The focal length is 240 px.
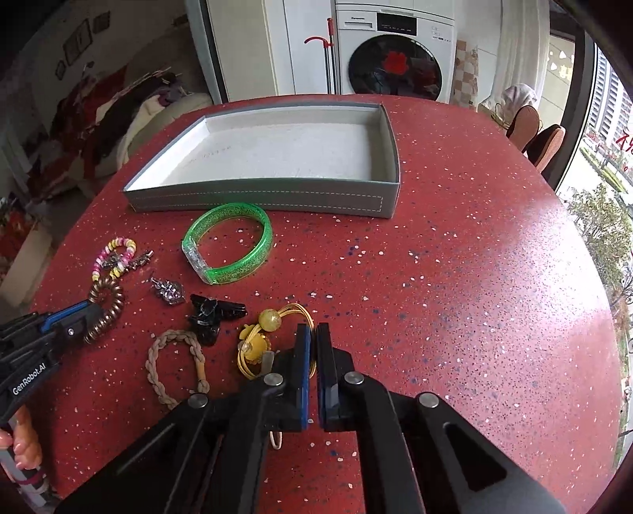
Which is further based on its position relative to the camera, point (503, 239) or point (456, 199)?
point (456, 199)

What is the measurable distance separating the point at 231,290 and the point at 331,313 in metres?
0.071

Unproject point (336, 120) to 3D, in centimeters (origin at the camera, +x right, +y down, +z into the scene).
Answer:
(3.9, -21.8, 30.6)

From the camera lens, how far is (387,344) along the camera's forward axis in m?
0.133

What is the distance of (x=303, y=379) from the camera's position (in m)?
0.080

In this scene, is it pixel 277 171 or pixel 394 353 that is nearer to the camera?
pixel 394 353

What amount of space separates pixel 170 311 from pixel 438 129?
425mm

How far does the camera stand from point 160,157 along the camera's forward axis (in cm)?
25.6

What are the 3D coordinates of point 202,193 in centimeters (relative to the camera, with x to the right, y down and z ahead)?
(-9.6, -6.9, 19.7)

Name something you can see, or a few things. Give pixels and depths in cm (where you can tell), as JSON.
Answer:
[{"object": "washing machine", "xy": [396, 59]}, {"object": "yellow elastic hair tie", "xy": [274, 324]}, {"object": "round red speckled table", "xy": [475, 297], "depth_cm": 14.3}, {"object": "braided tan band", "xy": [175, 367]}]

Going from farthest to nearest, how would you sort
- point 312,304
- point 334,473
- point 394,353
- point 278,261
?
point 278,261 → point 312,304 → point 394,353 → point 334,473

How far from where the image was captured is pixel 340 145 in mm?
263

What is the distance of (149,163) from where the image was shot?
0.787 feet

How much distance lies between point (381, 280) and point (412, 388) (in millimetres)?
73

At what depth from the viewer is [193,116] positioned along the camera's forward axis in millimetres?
454

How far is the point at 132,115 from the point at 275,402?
1374 millimetres

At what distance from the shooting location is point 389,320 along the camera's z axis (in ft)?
0.466

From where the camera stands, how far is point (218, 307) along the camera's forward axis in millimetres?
141
